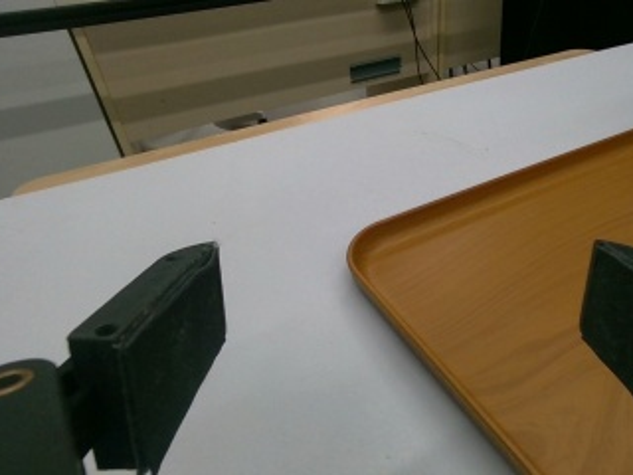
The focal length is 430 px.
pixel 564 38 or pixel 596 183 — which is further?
pixel 564 38

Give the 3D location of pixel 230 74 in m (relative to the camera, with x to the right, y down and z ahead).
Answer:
(-0.258, -0.496, 1.330)

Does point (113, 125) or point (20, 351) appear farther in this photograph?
point (113, 125)

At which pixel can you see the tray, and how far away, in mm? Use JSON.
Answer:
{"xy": [548, 228], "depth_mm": 231}

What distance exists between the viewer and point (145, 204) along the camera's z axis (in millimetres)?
327

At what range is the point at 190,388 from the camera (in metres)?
0.09

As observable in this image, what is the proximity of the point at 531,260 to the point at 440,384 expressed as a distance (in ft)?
0.30

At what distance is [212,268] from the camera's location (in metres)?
0.10

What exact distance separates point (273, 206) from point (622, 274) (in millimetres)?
247

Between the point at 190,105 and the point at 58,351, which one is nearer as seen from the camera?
the point at 58,351

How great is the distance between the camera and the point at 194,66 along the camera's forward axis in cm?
128.2

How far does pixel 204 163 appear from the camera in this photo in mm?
380

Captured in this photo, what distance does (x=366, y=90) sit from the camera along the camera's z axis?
1522mm

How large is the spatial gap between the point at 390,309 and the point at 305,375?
4.6 cm

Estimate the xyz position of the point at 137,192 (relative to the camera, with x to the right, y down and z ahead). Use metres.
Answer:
(-0.137, -0.034, 0.345)

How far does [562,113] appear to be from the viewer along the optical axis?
37.7 cm

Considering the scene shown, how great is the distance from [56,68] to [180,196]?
1.05 metres

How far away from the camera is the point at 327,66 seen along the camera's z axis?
4.679ft
